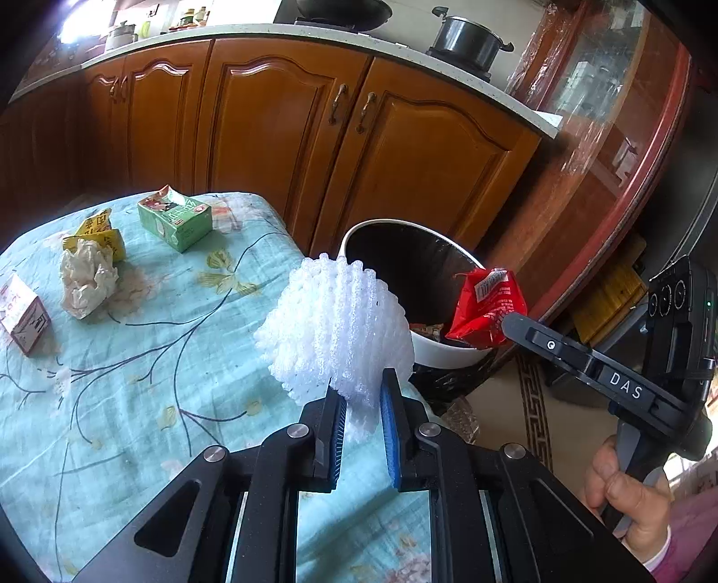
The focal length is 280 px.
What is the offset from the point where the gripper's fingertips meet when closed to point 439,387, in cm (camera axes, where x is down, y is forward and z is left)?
(3.7, 11.3, -7.0)

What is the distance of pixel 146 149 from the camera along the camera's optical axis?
0.642 meters

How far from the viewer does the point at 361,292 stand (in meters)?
0.124

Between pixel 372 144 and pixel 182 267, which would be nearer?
pixel 182 267

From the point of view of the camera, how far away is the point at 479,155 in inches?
23.03

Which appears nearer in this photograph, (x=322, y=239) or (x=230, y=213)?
(x=230, y=213)

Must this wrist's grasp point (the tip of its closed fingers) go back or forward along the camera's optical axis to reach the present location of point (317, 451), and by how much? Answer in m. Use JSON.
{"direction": "back", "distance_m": 0.059}

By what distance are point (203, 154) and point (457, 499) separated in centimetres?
93.9

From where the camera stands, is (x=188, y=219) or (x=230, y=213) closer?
(x=188, y=219)

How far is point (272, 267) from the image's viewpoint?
0.255 metres

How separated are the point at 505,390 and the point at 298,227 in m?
0.940

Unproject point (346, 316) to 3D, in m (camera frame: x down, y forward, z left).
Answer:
(0.003, 0.115, 0.007)

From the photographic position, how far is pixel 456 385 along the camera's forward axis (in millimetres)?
247

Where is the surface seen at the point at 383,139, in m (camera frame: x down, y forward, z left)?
(-0.411, 0.600, -0.049)

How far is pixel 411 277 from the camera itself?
0.395 meters

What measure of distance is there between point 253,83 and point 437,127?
1.582 ft

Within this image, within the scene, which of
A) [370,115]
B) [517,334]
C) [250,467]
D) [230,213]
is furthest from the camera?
[370,115]

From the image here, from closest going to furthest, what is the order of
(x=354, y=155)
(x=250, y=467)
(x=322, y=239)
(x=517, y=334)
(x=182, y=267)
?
(x=250, y=467)
(x=517, y=334)
(x=182, y=267)
(x=354, y=155)
(x=322, y=239)

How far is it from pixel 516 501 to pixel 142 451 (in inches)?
7.44

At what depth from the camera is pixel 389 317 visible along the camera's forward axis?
0.416 feet

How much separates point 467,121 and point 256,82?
1.757ft

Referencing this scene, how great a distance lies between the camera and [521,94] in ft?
2.405

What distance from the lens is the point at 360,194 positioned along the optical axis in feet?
2.335

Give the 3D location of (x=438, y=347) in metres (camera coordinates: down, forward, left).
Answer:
(0.032, 0.226, -0.062)

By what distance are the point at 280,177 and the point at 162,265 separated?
58.5 centimetres

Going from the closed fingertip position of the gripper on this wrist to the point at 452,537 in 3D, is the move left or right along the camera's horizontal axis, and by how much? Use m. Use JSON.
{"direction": "right", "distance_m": 0.018}

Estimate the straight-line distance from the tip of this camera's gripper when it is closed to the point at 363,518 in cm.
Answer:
9.2
